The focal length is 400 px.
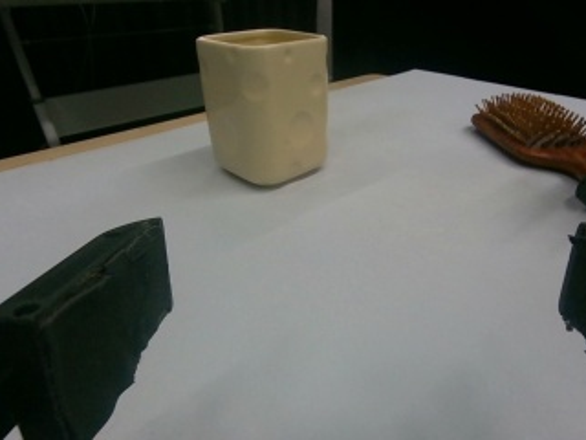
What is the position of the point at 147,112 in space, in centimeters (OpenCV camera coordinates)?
(-62.9, -46.8, 179.0)

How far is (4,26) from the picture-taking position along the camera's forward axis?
1.396 metres

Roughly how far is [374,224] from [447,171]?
0.386ft

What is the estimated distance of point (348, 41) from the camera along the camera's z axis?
1462mm

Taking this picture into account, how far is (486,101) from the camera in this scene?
1.402 feet

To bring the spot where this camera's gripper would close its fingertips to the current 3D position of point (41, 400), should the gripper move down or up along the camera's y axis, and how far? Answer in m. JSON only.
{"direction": "down", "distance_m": 0.020}

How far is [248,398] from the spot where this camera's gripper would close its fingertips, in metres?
0.099

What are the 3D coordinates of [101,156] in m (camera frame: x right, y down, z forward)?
(-0.190, -0.063, 0.414)

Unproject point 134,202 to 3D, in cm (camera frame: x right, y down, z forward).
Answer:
(-12.5, -1.4, 32.7)

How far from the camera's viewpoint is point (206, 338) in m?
0.203

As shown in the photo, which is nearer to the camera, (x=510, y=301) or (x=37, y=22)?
(x=510, y=301)

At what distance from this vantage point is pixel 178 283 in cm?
24.0

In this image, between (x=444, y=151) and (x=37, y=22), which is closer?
(x=444, y=151)

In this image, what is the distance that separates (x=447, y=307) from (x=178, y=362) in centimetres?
14.0

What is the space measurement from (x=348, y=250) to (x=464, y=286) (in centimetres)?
7.5

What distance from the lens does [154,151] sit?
421mm

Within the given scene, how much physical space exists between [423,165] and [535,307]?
188 mm

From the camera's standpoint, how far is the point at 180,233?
286 millimetres

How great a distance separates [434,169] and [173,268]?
0.793ft

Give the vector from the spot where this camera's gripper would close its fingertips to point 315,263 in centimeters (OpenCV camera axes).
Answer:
(-0.5, 1.9, 13.7)

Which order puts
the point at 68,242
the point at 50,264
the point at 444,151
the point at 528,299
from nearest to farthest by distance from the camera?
the point at 528,299, the point at 50,264, the point at 68,242, the point at 444,151

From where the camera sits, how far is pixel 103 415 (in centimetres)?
7.3

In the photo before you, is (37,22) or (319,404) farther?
(37,22)

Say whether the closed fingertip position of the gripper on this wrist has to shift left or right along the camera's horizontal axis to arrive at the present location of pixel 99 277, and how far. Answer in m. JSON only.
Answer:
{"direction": "left", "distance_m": 0.053}

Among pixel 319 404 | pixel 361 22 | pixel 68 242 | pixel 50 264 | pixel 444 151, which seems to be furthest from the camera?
pixel 361 22

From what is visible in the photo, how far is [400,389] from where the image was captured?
0.170 meters

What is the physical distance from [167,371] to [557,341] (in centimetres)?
18.8
